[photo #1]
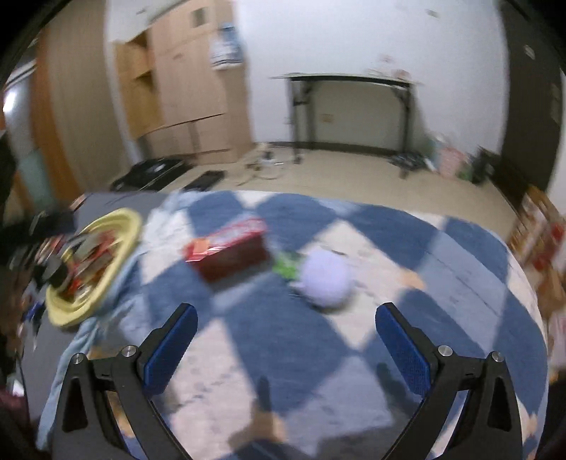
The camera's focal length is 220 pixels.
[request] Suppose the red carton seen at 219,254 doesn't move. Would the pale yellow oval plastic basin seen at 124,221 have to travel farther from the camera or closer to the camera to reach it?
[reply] closer
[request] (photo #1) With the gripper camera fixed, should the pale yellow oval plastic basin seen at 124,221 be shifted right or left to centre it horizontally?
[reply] right
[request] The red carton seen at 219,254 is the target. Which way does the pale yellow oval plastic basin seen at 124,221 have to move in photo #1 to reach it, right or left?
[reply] right
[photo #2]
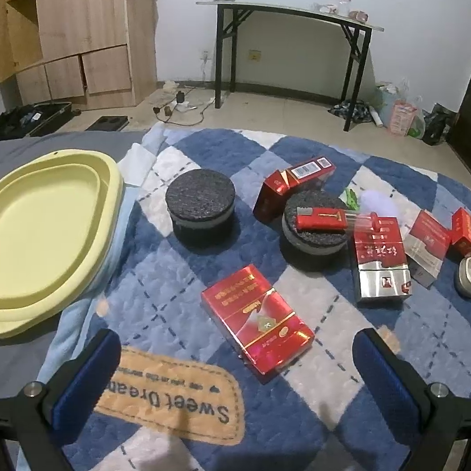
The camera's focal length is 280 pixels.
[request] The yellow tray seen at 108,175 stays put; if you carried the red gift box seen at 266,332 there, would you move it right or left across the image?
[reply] left
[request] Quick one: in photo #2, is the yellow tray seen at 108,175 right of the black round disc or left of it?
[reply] left
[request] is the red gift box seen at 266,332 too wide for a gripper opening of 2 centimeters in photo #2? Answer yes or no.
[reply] yes
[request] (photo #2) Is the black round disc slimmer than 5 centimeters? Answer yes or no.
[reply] no
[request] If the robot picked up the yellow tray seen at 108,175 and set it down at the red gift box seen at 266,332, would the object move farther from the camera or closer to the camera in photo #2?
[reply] closer
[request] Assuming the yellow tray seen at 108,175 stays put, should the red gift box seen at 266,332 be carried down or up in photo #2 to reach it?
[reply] up
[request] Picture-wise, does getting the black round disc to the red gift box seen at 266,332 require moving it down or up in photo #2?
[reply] down
